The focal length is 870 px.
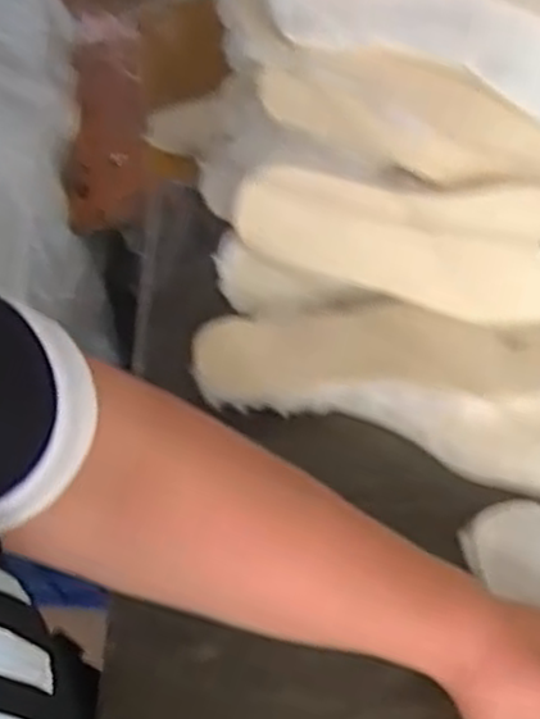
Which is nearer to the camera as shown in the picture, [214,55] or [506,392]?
[506,392]

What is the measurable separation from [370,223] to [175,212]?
227mm

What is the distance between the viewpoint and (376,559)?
43.2 centimetres

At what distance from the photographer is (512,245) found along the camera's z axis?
625 mm

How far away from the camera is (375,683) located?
51.7 cm

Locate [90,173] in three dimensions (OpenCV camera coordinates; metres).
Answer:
(-0.168, -0.171, 0.894)

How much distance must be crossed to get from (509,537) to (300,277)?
24.2 cm

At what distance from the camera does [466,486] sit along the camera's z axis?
23.91 inches

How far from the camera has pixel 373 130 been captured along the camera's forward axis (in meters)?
0.648

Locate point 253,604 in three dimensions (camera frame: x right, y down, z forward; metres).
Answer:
(-0.009, 0.122, 0.427)

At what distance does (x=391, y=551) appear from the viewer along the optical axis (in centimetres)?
43.7

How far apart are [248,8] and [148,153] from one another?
0.835 ft

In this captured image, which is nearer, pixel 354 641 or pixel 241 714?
pixel 354 641

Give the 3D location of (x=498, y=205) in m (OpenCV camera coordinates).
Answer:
(0.159, -0.104, 0.619)

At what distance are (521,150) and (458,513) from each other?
254 millimetres

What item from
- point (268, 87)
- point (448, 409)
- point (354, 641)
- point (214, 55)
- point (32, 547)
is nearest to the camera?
point (32, 547)

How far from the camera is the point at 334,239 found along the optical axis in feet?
2.084

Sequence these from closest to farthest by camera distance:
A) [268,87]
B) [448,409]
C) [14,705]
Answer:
[14,705], [448,409], [268,87]

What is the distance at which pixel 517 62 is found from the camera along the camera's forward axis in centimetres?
60.4

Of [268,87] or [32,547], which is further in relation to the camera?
[268,87]

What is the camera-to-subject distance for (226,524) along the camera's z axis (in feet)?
1.346

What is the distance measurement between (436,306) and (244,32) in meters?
0.237

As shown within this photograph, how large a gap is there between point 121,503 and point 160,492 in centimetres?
1.8
